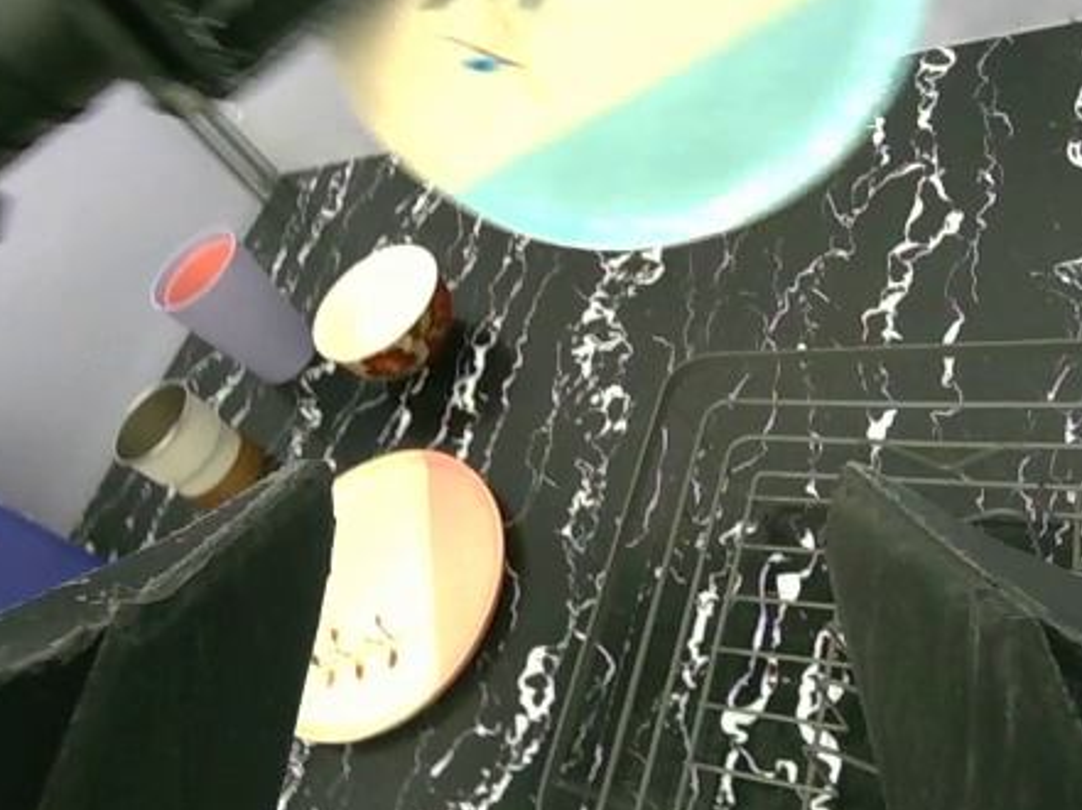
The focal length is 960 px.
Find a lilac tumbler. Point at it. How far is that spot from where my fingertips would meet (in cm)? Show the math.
Where the fingertips would meet: at (569, 487), depth ≈ 14.9 cm
Lilac tumbler: at (229, 303), depth ≈ 78.6 cm
Ahead = object depth - fingertip depth = 78.6 - 14.9 = 63.7 cm
Right of the fingertips ≈ -28.7 cm
Down from the fingertips ≈ -6.7 cm
Straight-line distance = sqrt(ahead^2 + right^2 + down^2) = sqrt(63.7^2 + (-28.7)^2 + (-6.7)^2) = 70.2 cm
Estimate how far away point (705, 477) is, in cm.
60.1
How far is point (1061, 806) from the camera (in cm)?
7.5
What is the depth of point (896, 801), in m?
0.115
